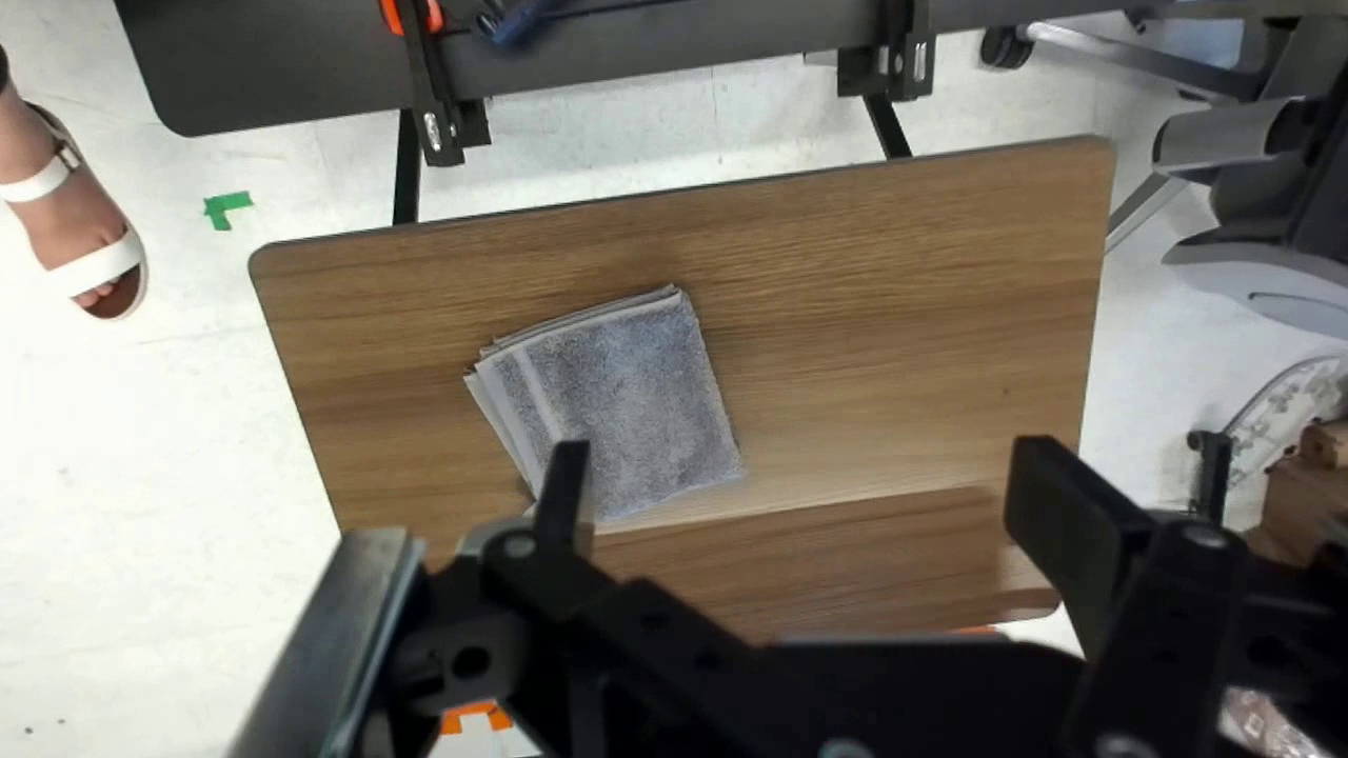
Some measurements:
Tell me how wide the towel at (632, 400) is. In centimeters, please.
17.8 centimeters.
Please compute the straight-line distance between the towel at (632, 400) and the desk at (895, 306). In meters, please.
0.215 meters.
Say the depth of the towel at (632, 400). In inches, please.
23.0 inches.
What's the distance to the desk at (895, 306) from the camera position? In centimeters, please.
59.4 centimeters.
